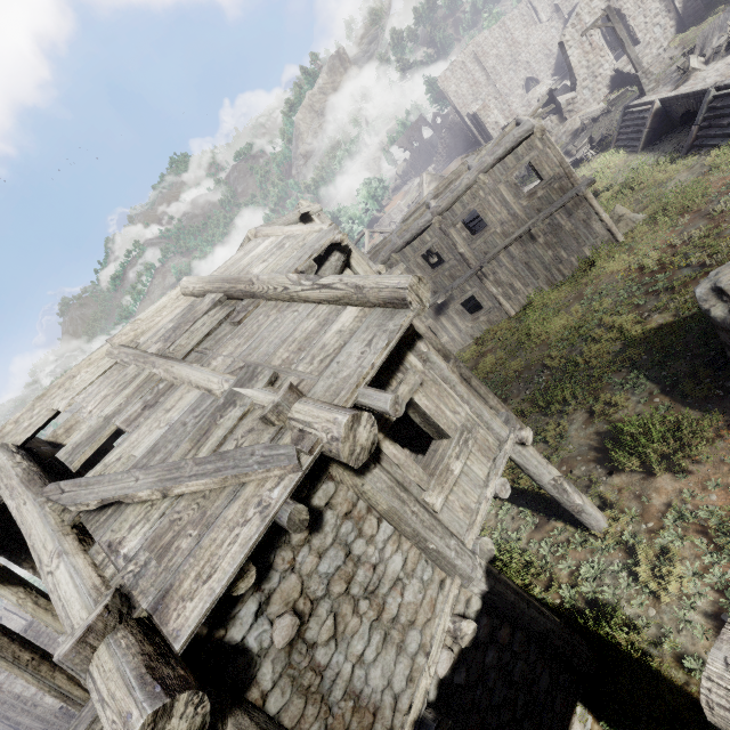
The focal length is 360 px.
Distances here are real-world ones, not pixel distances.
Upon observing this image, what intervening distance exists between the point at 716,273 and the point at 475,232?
1319 cm

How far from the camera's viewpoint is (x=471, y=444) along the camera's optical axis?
5609 mm

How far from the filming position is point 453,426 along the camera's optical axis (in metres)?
5.59

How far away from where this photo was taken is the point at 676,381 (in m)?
8.16

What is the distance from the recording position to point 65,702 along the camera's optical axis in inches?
245

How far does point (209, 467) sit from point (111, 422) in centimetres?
277

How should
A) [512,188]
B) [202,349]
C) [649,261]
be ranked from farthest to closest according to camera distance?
[512,188], [649,261], [202,349]

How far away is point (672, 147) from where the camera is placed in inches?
653

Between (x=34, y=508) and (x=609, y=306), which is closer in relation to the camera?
(x=34, y=508)

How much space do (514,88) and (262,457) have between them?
202 ft

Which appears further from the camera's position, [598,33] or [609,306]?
[598,33]

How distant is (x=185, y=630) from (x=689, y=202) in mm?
16974

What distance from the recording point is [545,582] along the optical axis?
709 centimetres

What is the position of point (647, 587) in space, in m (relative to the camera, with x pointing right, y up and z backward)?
(4.55, -3.59, -5.88)

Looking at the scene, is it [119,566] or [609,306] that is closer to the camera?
[119,566]

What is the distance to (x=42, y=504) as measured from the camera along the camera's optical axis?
4.63 metres

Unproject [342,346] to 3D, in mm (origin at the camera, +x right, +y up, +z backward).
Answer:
(-296, 250, -4852)

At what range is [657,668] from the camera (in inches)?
202

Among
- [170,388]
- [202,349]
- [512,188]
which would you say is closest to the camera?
[170,388]

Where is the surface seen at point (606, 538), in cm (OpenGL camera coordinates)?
(451, -325, -683)

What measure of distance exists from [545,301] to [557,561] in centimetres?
1029

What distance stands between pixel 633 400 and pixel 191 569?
31.4 ft

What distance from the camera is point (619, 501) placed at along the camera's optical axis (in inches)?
283
